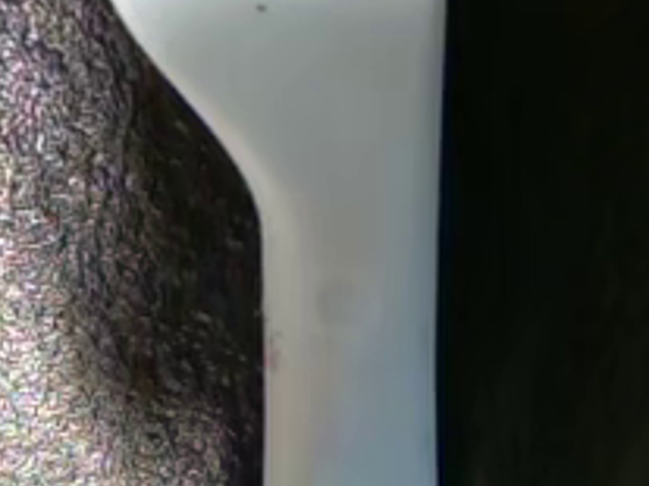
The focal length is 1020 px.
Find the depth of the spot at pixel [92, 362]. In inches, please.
3.0in
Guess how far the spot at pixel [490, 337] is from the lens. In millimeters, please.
77mm
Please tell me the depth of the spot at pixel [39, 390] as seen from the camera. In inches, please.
3.1in
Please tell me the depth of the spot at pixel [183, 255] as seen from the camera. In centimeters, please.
7.4cm
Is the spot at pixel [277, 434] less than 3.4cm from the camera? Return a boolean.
false
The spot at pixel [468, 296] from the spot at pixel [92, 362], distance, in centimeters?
2.9cm
